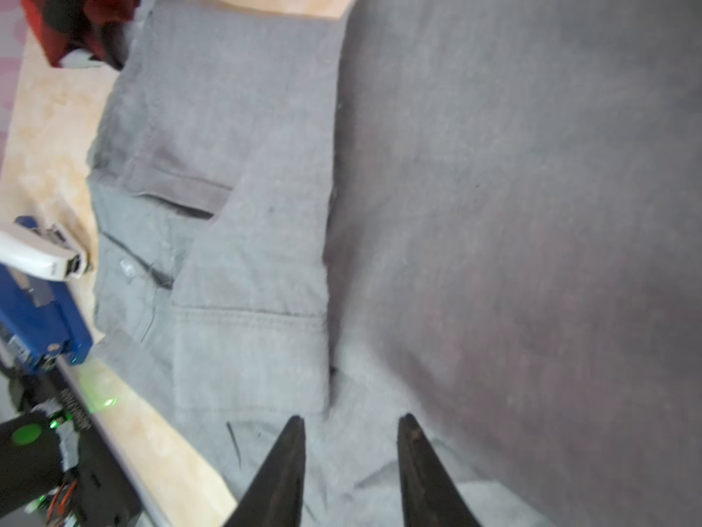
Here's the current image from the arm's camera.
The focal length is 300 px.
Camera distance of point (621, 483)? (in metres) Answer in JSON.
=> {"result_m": 0.092}
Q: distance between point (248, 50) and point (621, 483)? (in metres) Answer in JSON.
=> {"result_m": 0.227}
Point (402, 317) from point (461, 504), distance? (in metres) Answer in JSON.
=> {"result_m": 0.074}
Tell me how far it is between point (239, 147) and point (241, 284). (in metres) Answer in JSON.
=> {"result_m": 0.075}
